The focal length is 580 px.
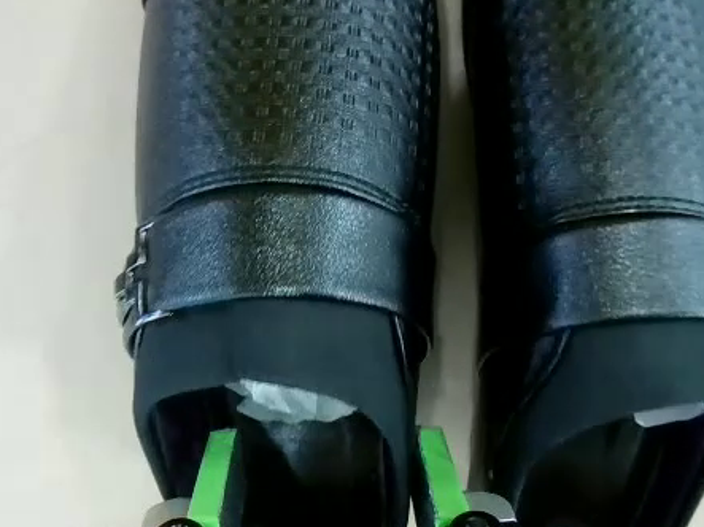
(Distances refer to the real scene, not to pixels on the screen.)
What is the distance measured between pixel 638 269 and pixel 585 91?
0.04 meters

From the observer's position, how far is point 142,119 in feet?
0.43

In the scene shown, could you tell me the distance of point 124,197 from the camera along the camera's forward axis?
0.20 meters

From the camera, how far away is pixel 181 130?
12.3 cm

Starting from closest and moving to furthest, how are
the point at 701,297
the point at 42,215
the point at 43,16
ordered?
the point at 701,297 → the point at 43,16 → the point at 42,215

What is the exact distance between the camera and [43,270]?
207mm

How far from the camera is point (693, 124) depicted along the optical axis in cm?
11.6

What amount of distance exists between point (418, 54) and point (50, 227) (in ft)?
0.50

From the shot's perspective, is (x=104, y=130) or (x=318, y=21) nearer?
(x=318, y=21)

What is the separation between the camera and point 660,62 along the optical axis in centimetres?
11.7

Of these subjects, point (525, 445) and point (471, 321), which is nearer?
point (525, 445)

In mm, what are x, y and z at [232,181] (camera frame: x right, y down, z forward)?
(-24, -17, 116)

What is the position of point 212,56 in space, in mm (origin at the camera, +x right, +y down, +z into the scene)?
(-31, -47, 122)

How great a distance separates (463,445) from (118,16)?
0.683ft

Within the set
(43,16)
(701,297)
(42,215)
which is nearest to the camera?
(701,297)

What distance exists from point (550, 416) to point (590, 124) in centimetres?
6.5

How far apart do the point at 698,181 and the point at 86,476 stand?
0.27m

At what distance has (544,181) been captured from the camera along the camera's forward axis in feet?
0.41

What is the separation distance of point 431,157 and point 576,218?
0.04 metres

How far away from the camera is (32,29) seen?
0.573 ft

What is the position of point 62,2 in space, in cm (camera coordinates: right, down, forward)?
(-10.0, -9.4, 17.1)

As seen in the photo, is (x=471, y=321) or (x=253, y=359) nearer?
(x=253, y=359)

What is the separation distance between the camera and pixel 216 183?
11.7 cm
